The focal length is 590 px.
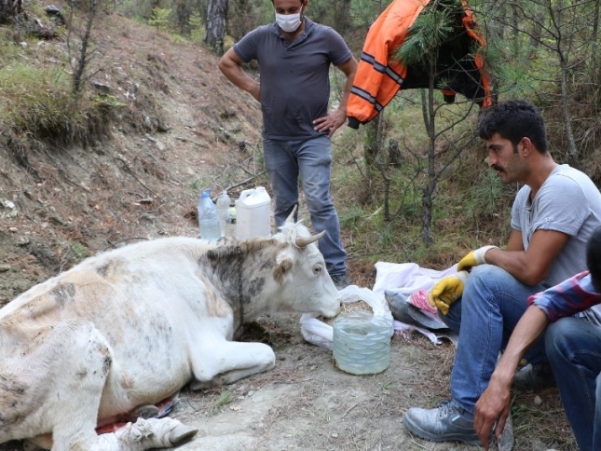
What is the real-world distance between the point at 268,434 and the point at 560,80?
15.7 ft

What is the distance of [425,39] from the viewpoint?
5.31 m

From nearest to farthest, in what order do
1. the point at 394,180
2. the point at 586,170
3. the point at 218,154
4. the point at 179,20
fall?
the point at 586,170
the point at 394,180
the point at 218,154
the point at 179,20

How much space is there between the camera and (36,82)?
708cm

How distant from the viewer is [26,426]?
140 inches

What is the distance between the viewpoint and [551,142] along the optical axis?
260 inches

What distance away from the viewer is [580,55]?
21.1 ft

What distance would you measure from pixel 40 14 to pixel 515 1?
304 inches

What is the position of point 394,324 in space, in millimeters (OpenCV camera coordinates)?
(778, 820, 4908)

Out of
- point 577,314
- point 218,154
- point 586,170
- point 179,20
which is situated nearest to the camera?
point 577,314

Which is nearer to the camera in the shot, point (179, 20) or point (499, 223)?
point (499, 223)

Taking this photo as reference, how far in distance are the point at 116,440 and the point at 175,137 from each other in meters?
7.09

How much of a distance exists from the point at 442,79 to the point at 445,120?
10.1ft

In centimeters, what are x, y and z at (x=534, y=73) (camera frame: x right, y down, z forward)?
(257, -167, 651)

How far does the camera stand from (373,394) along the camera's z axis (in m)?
3.99

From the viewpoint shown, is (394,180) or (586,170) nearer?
(586,170)

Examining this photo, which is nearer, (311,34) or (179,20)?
(311,34)

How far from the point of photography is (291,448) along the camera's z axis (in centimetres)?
344

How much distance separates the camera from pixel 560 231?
127 inches

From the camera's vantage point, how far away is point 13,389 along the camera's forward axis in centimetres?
350

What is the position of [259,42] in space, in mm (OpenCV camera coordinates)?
(-394, -1761, 5686)

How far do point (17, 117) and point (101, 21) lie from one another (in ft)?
21.8

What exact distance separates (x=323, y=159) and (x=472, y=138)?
7.02 ft
